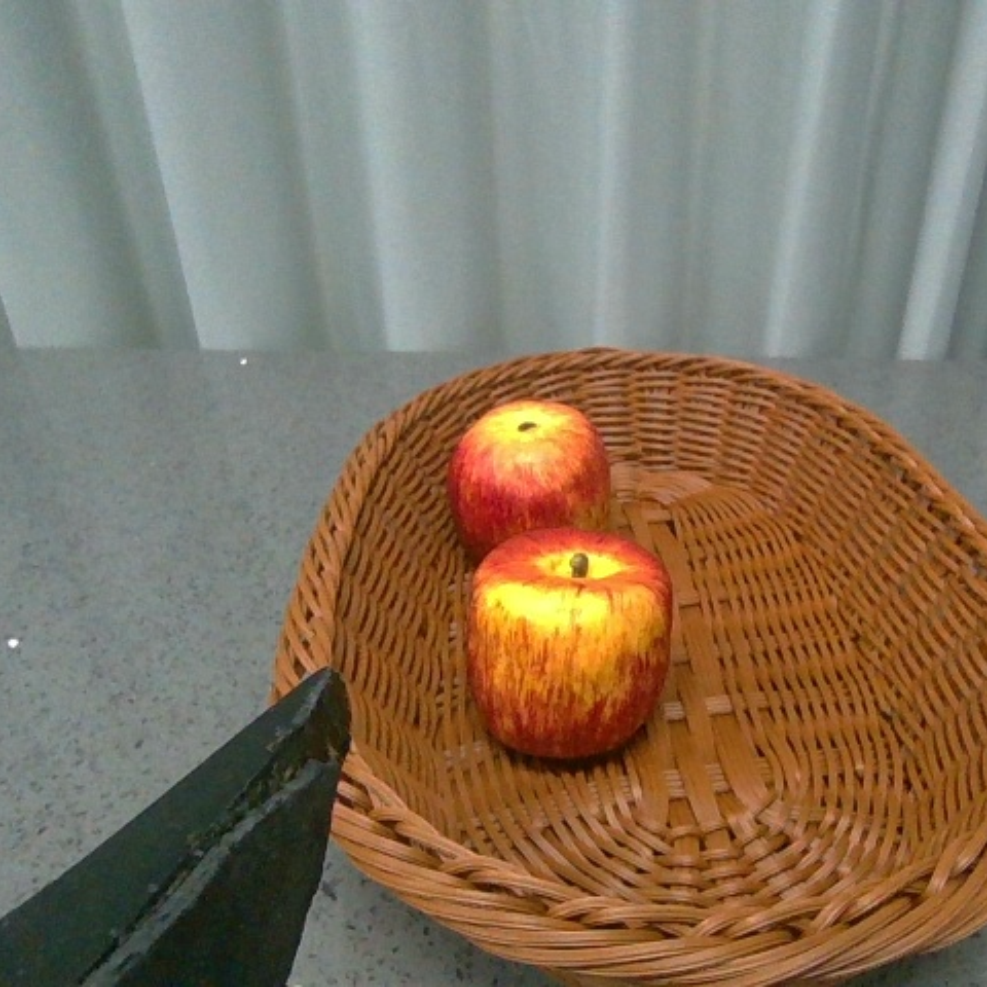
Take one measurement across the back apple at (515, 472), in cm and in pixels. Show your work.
Actual size ~ 6.9 cm
Edge pixels: (449, 490), (606, 449)
Size in pixels = sqrt((606 - 449)**2 + (490 - 449)**2) = 162 px
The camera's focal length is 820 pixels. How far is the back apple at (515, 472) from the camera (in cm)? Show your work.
Depth = focal length * actual size / size in pixels = 820 * 6.9 / 162 = 34.9 cm
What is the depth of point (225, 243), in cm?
62.3
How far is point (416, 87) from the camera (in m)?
0.578
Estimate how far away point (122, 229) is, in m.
0.652
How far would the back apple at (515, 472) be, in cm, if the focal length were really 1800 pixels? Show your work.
Depth = focal length * actual size / size in pixels = 1800 * 6.9 / 162 = 76.7 cm
